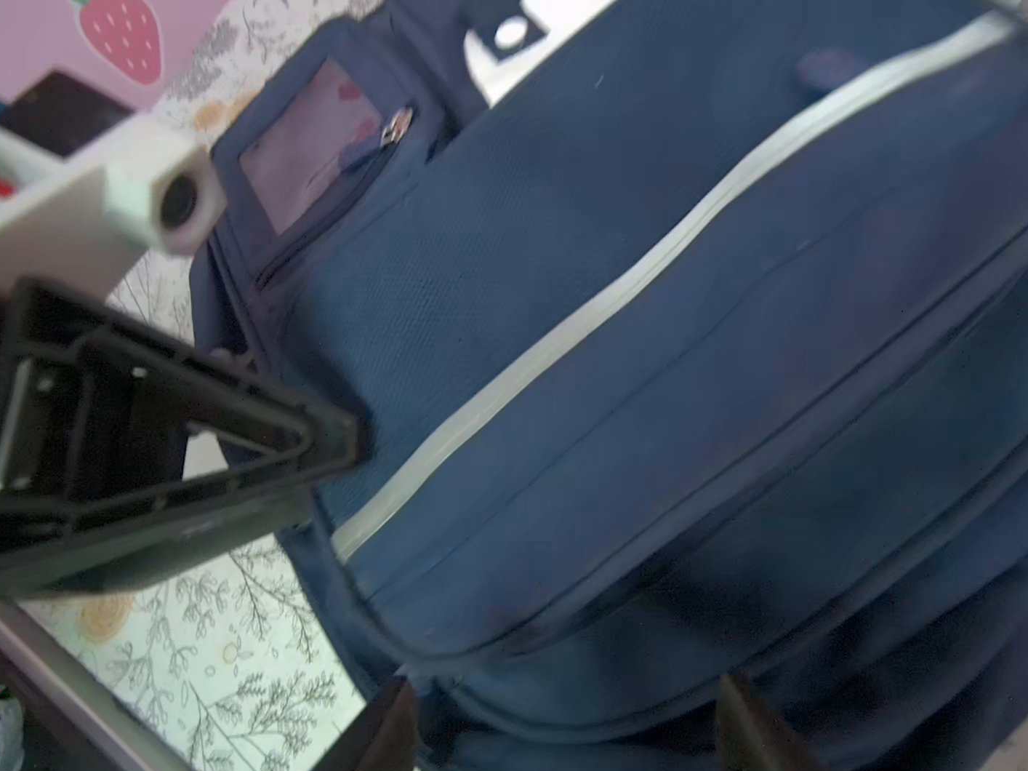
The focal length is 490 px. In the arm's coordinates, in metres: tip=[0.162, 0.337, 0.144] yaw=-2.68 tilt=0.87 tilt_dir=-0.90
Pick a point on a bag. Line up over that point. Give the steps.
Bag: pixel (728, 316)
Where the gripper would land: (580, 693)
Error right in the image ≈ 0.041 m
Error up in the image ≈ 0.083 m
Image right, in the arm's axes = (cos(yaw), sin(yaw)) = (cos(-2.68), sin(-2.68)) = (-0.895, -0.445)
Image up, in the arm's axes = (-sin(yaw), cos(yaw)) = (0.445, -0.895)
Move = error right × image right + error up × image up = 0.041 × (-0.895, -0.445) + 0.083 × (0.445, -0.895) = (0.000, -0.093) m
Target = tip + move = (0.162, 0.337) + (0.000, -0.093) = (0.162, 0.244) m
Distance to move = √(0.000² + (-0.093)²) = 0.093 m
Lined up to begin with (within 0.02 m)? 0.093 ≥ 0.02, so no
